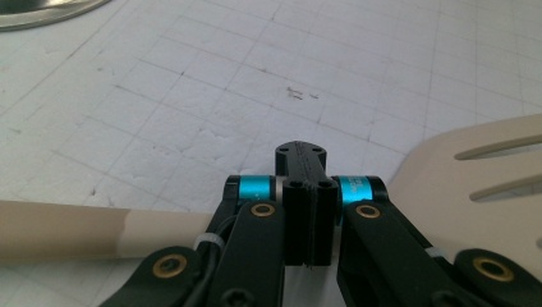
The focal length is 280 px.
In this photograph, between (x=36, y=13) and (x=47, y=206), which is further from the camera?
(x=36, y=13)

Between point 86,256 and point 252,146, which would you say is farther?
point 252,146

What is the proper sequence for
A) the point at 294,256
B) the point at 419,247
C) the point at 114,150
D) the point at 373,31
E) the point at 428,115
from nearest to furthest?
the point at 419,247 → the point at 294,256 → the point at 114,150 → the point at 428,115 → the point at 373,31

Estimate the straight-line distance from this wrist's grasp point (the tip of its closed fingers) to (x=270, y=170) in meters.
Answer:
0.01

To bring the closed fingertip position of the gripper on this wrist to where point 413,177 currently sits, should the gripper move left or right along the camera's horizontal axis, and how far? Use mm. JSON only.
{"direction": "right", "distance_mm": 44}

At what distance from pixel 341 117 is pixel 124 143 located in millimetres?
97

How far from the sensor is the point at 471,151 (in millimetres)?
109

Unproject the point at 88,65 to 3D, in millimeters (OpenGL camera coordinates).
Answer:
(-90, 43, -136)

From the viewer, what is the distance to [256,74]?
0.462 ft

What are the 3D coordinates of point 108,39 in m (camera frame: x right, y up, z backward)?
(-0.087, 0.061, -0.146)

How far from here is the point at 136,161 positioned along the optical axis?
11.3 cm

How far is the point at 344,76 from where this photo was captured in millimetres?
145

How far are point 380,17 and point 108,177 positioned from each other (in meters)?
0.17

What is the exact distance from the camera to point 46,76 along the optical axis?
0.13 meters

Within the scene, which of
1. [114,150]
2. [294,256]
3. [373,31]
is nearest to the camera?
[294,256]

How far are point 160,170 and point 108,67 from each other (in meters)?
0.07

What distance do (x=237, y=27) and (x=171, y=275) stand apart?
14.2 cm

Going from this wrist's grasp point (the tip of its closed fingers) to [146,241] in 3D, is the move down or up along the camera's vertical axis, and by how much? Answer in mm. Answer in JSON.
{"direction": "down", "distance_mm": 18}

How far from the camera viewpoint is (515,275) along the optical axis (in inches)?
1.95

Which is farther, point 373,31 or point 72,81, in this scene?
point 373,31

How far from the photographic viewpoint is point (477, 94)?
145 mm

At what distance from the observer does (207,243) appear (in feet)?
0.20

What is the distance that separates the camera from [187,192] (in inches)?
4.26

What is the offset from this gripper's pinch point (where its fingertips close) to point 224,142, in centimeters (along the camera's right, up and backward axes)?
(-3.0, 1.2, -0.7)

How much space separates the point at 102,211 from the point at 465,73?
7.31 inches

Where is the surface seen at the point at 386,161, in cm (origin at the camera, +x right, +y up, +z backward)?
(5.1, -0.4, -12.1)

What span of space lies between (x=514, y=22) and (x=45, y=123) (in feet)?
0.89
